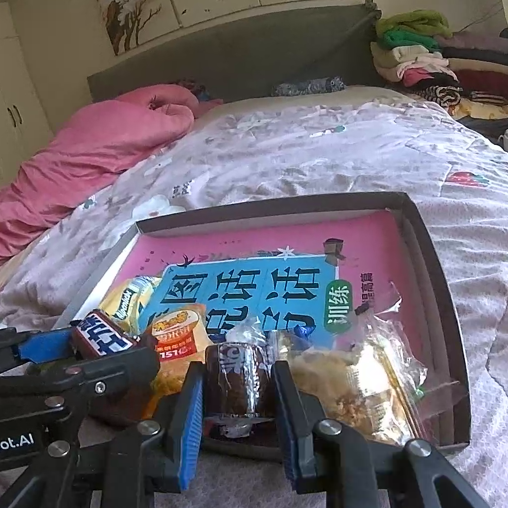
Edge to edge, the small dark sweet at pixel <239, 388> spans 1.0in.
